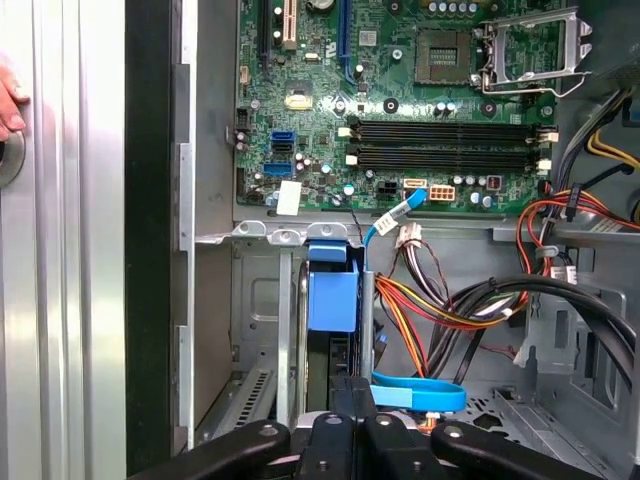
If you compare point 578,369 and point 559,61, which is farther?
point 578,369

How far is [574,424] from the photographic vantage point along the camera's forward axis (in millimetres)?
269

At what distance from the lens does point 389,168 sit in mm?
304

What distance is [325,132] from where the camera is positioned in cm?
30.8

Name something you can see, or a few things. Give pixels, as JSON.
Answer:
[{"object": "blue flat cable", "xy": [420, 395]}]

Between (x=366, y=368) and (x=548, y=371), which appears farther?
(x=548, y=371)

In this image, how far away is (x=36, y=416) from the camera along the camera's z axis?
35.2 cm

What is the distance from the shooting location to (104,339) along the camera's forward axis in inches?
13.61

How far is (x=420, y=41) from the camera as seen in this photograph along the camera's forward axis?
0.986 feet

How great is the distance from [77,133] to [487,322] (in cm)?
35.8

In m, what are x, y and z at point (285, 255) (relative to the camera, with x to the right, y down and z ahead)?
(-0.016, 0.005, 0.179)

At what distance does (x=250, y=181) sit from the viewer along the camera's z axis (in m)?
0.31

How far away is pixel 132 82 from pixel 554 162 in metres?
0.30

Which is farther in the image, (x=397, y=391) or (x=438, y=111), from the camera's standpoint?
(x=438, y=111)

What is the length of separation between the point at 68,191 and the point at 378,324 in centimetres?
28.9

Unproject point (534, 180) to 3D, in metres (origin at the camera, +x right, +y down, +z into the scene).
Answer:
(0.166, -0.050, 0.305)

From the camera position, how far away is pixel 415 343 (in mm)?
261

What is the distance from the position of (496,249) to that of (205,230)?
227 millimetres
